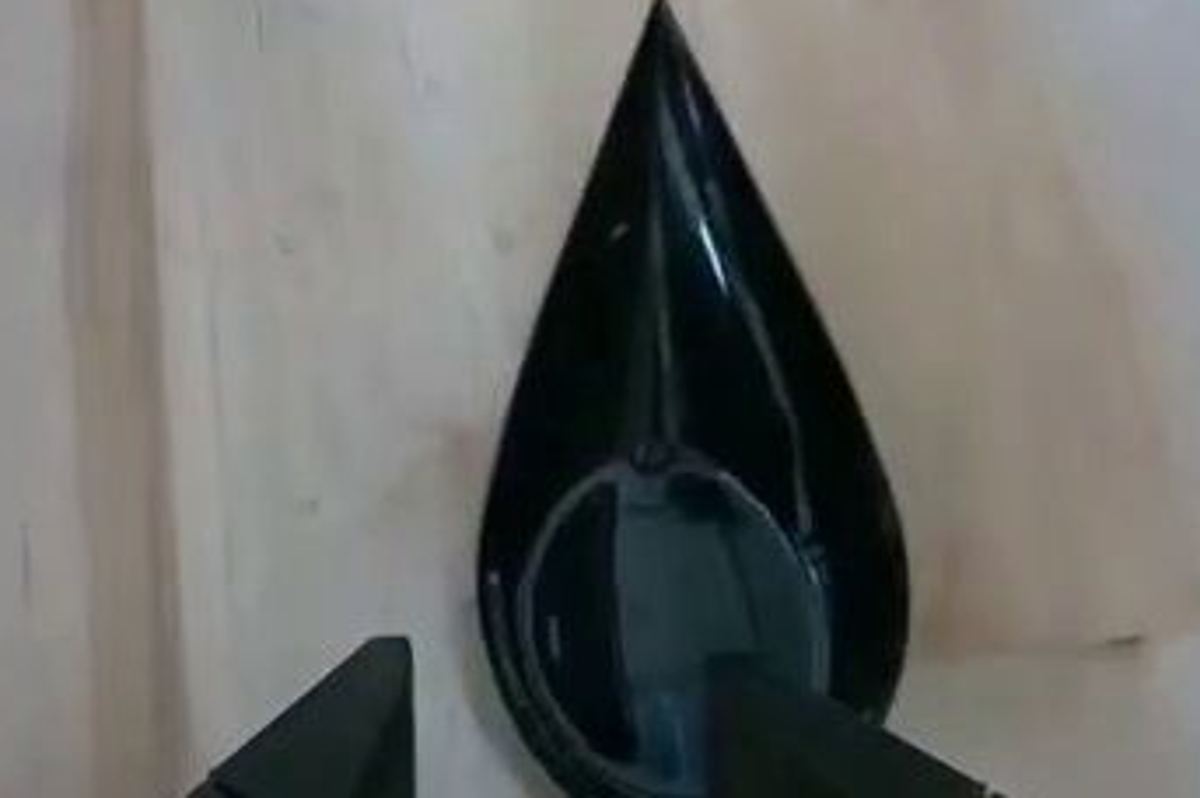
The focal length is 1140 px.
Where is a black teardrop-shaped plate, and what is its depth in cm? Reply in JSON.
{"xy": [690, 540], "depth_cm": 12.4}
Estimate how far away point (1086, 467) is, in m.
0.153
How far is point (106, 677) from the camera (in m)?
0.127
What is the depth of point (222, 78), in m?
0.153
